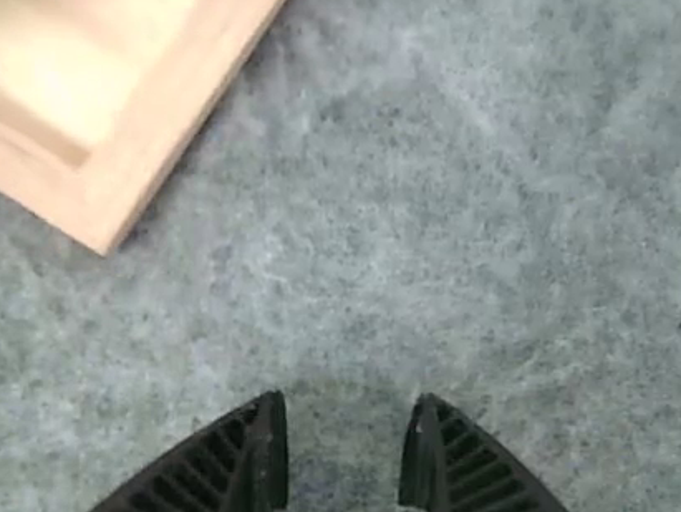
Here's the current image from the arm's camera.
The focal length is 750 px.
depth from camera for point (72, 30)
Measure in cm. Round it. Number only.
13
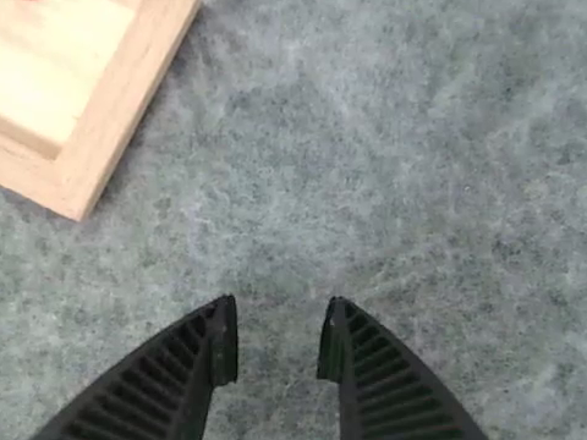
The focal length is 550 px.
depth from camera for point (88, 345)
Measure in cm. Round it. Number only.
13
